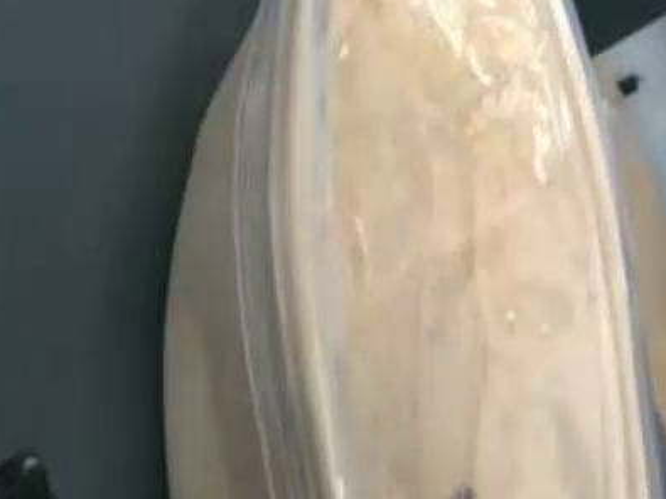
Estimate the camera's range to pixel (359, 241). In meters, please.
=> ~0.191 m
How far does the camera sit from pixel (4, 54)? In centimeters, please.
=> ~15.1 cm
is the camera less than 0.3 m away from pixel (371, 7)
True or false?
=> true
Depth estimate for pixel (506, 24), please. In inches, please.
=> ~9.1 in
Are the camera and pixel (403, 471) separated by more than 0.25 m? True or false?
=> false
